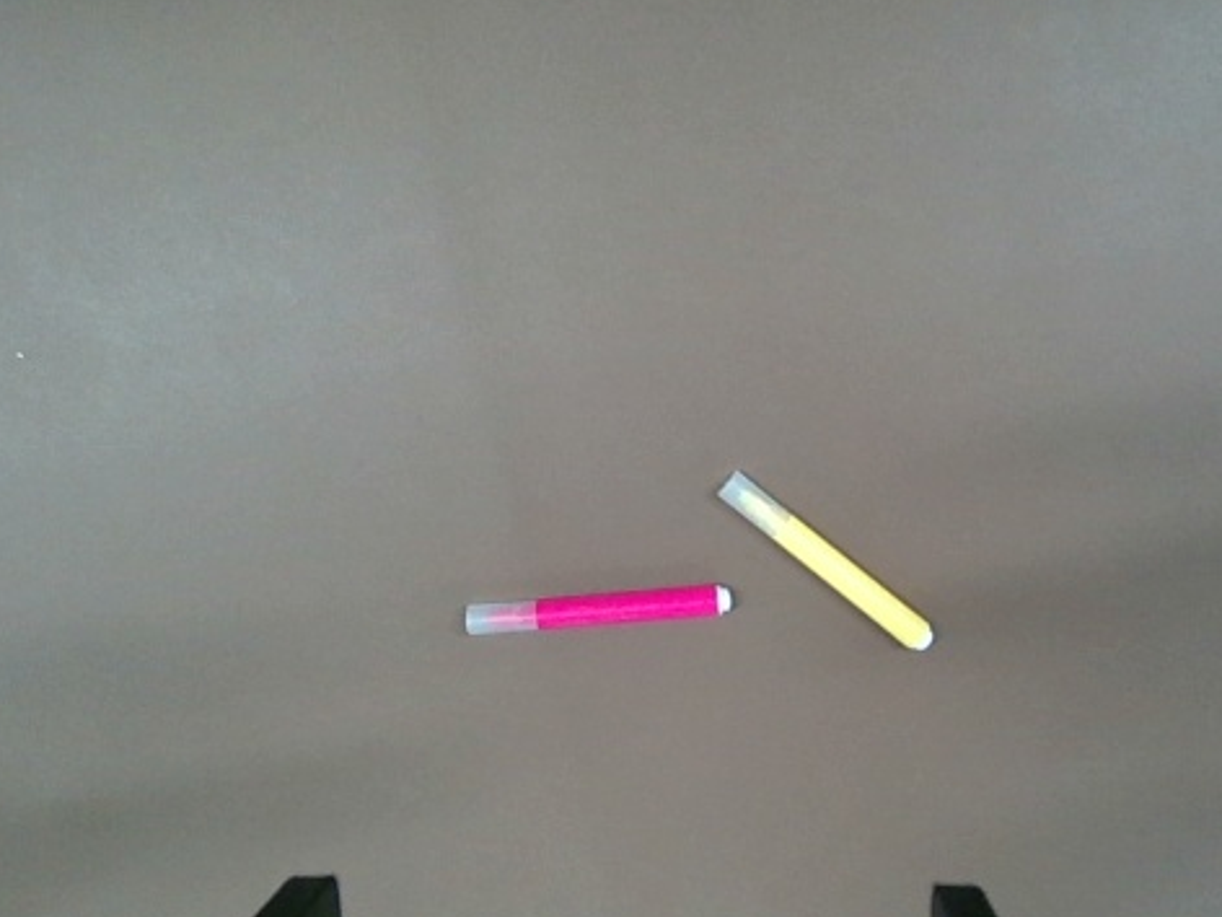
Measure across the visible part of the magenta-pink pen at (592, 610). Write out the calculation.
Physical span: about 13.6 cm
Endpoints: (466, 621), (732, 598)
Span in the image = sqrt((732 - 466)^2 + (621 - 598)^2) = 267 px
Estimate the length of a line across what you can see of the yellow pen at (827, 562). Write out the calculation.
Physical span: about 13.1 cm
Endpoints: (728, 483), (928, 643)
Span in the image = sqrt((928 - 728)^2 + (643 - 483)^2) = 256 px
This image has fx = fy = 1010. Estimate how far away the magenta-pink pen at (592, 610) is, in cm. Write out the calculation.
Distance = focal length * physical span / span in the image = 1010 * 13.6 / 267 = 51.4 cm
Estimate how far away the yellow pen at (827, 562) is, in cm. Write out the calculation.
Distance = focal length * physical span / span in the image = 1010 * 13.1 / 256 = 51.7 cm
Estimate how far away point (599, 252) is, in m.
0.473
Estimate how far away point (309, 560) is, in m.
0.505
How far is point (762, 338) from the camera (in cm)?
48.2
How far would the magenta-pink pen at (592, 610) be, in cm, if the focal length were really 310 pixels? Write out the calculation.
Distance = focal length * physical span / span in the image = 310 * 13.6 / 267 = 15.8 cm
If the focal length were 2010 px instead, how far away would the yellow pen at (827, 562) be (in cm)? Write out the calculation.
Distance = focal length * physical span / span in the image = 2010 * 13.1 / 256 = 102.9 cm
